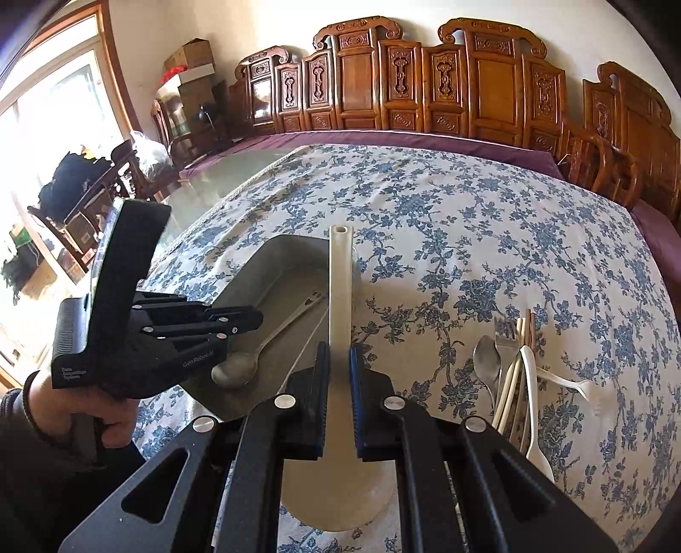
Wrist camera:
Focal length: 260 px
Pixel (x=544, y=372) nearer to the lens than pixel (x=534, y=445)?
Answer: No
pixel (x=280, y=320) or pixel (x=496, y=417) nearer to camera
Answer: Pixel (x=496, y=417)
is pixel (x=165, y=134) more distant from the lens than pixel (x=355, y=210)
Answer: Yes
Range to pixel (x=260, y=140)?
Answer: 144.0cm
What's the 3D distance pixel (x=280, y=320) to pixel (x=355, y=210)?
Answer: 22.0cm
